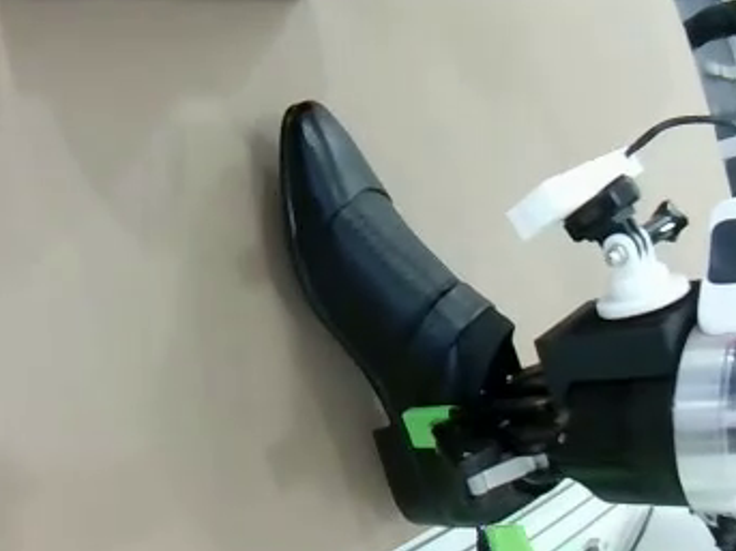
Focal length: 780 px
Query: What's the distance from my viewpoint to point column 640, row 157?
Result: 80.8 cm
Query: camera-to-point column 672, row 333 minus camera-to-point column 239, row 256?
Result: -16.3 cm
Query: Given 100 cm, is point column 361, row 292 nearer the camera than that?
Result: yep
